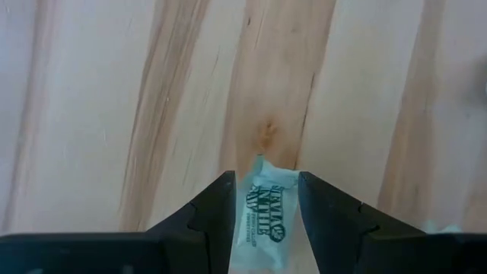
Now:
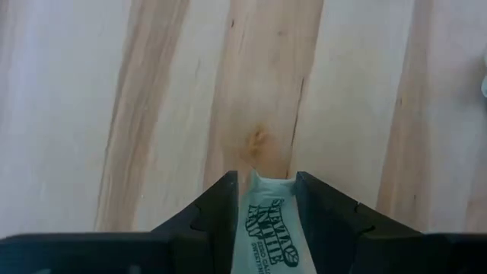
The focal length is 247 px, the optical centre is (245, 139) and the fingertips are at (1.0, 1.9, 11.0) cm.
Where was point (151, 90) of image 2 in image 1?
[173, 82]
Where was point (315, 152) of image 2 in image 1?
[322, 145]
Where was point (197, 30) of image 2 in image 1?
[216, 28]
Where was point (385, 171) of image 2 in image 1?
[389, 165]
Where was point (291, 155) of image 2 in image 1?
[299, 146]
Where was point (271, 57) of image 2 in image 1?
[283, 53]
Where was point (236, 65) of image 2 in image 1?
[251, 61]
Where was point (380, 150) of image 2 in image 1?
[384, 145]
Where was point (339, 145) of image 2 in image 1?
[346, 140]
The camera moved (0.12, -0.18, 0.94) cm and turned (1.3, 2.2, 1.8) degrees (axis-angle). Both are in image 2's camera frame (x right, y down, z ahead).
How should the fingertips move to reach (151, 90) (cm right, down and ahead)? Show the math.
Match in image 1: (173, 82)
Lens distortion: small
With the camera's turn undone = (173, 82) rotated by (-1.3, -2.2, -1.8) degrees = (161, 90)
Parallax in x = 161 - 151 = 10 px
Pixels from centre = 161 - 245 = -84 px
Depth = (focal length × move right - pixels from centre × move ahead) / parallax = (247 × 0.12 - (-84) × 0.94) / 10 = (29.64 - (-78.96)) / 10 = 108.6 / 10 = 10.9 cm
Right of the camera = (x - centre x) × depth / focal length = (151 - 245) × 10.9 / 247 = -4.1 cm
Down from the camera = (y - centre y) × depth / focal length = (90 - 139) × 10.9 / 247 = -2.2 cm
Offset = (right, down, depth) - fingertips = (-4.1, -2.2, 10.9) - (1.0, 1.9, 11.0) = (-5.1, -4.1, -0.1) cm
Is that point where the fingertips would close? no
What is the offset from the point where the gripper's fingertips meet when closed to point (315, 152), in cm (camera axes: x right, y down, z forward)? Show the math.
Match in image 1: (322, 145)
Lens distortion: small
With the camera's turn undone = (322, 145) rotated by (-1.3, -2.2, -1.8) degrees = (312, 148)
Parallax in y = 148 - 152 = -4 px, too small to triangulate
Depth ≈ 11.6 cm
Right of the camera = (x - centre x) × depth / focal length = (315 - 245) × 11.6 / 247 = 3.3 cm
Down from the camera = (y - centre y) × depth / focal length = (152 - 139) × 11.6 / 247 = 0.6 cm
Offset = (right, down, depth) - fingertips = (3.3, 0.6, 11.6) - (1.0, 1.9, 11.0) = (2.3, -1.3, 0.6) cm
Is that point where the fingertips would close? maybe
